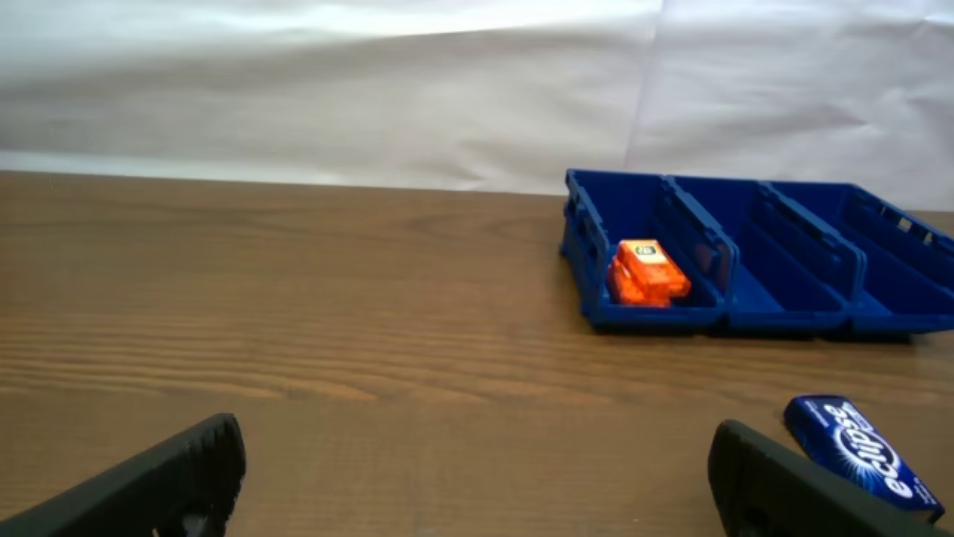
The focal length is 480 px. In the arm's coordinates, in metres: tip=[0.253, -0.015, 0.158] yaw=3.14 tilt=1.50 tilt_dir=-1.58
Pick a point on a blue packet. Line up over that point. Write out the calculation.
Blue packet: at (842, 442)
Where the gripper would land: below the picture
Offset right in the picture: about 0.220 m
Offset up in the picture: about 0.135 m
Picture right, in the arm's axes = (cos(yaw), sin(yaw)) = (cos(3.14), sin(3.14)) = (-1.000, 0.002)
Picture up, in the arm's axes = (-sin(yaw), cos(yaw)) = (-0.002, -1.000)
Move = offset right * picture right + offset up * picture up = 0.220 * (-1.000, 0.002) + 0.135 * (-0.002, -1.000) = (-0.220, -0.135) m
Goal = tip + move = (0.253, -0.015) + (-0.220, -0.135) = (0.033, -0.150) m
Distance to move = sqrt((-0.220)^2 + (-0.135)^2) = 0.258 m
Lined up before moving (within 0.02 m)? 0.258 >= 0.02, so no
